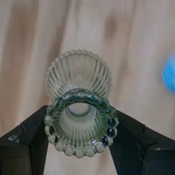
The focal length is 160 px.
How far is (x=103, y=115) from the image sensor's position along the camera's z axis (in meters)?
0.085

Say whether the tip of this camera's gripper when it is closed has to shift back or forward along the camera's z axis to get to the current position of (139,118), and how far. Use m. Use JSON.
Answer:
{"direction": "forward", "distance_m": 0.105}

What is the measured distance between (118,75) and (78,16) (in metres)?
0.093

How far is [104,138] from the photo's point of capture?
3.39 inches

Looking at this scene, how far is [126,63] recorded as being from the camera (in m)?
0.213

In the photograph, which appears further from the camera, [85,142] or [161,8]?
[161,8]

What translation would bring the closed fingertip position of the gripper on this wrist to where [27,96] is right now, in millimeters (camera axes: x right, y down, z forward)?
(-73, -8, 91)

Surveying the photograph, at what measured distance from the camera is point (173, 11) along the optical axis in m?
0.219

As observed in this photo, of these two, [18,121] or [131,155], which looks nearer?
[131,155]

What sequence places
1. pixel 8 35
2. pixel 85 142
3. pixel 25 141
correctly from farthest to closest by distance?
pixel 8 35 → pixel 85 142 → pixel 25 141

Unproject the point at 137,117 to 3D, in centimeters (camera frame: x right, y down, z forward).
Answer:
(6.4, 3.8, 21.4)

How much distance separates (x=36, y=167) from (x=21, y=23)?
191 millimetres

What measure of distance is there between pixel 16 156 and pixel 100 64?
0.062 metres

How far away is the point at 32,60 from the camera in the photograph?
0.201m

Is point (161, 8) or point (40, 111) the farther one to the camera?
point (161, 8)

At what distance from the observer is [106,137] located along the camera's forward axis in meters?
0.086

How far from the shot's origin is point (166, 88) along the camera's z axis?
21.8 cm

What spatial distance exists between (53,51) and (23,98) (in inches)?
2.88

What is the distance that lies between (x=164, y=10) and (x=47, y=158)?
245 mm

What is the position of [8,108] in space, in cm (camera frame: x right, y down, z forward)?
(-10.6, 2.8, 19.8)

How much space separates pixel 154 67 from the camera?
217 mm

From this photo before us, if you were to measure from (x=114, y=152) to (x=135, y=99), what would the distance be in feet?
0.441

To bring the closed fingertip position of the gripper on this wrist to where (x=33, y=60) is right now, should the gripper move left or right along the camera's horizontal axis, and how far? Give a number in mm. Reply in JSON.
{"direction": "left", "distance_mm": 64}

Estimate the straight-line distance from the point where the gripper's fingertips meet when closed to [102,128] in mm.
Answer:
26

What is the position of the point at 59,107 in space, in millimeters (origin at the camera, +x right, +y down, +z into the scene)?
(-15, 10, 79)

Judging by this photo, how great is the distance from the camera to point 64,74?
0.088 m

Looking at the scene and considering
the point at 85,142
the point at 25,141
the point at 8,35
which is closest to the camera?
the point at 25,141
